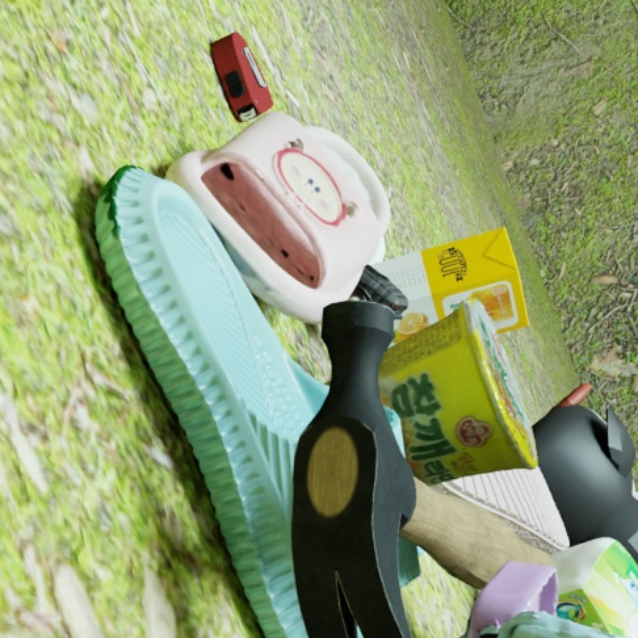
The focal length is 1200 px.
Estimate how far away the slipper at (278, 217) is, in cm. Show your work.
Edges: (189, 152), (318, 324)
Actual size across the line of sight ≈ 11.4 cm
Size in the image = √((318 − 189)² + (324 − 152)²) = 215 px
Distance = focal length × actual size ÷ size in the image = 1200 × 11.4 ÷ 215 = 63.6 cm
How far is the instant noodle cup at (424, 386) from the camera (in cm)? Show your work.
Edges: (328, 307), (537, 468)
Actual size across the line of sight ≈ 14.5 cm
Size in the image = √((537 − 328)² + (468 − 307)²) = 264 px
Distance = focal length × actual size ÷ size in the image = 1200 × 14.5 ÷ 264 = 65.9 cm
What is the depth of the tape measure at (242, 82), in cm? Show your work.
Edges: (222, 37), (257, 116)
Actual size across the line of sight ≈ 5.4 cm
Size in the image = √((257 − 222)² + (116 − 37)²) = 86 px
Distance = focal length × actual size ÷ size in the image = 1200 × 5.4 ÷ 86 = 75.3 cm
